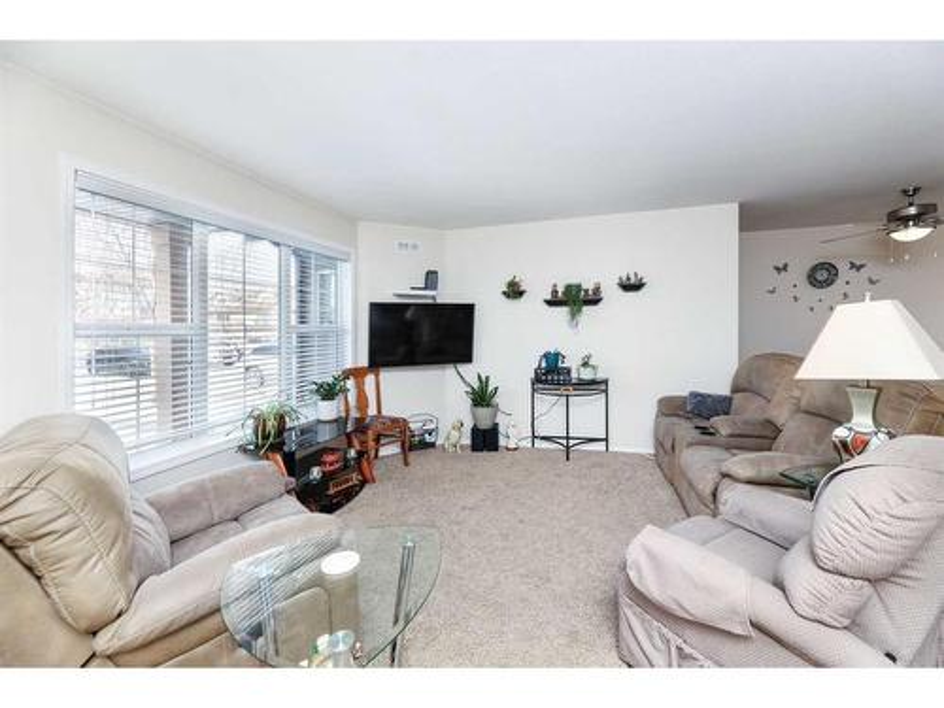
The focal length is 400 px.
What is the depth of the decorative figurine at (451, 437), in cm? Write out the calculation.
Edges: (456, 419), (450, 452)
Real span ≈ 34.4 cm
Apparent span = sqrt((456 - 450)^2 + (452 - 419)^2) = 34 px
Distance = focal length * real span / apparent span = 400 * 34.4 / 34 = 404.7 cm
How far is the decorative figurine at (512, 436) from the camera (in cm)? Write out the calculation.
Edges: (511, 421), (512, 451)
Real span ≈ 31.6 cm
Apparent span = sqrt((512 - 511)^2 + (451 - 421)^2) = 30 px
Distance = focal length * real span / apparent span = 400 * 31.6 / 30 = 421.3 cm
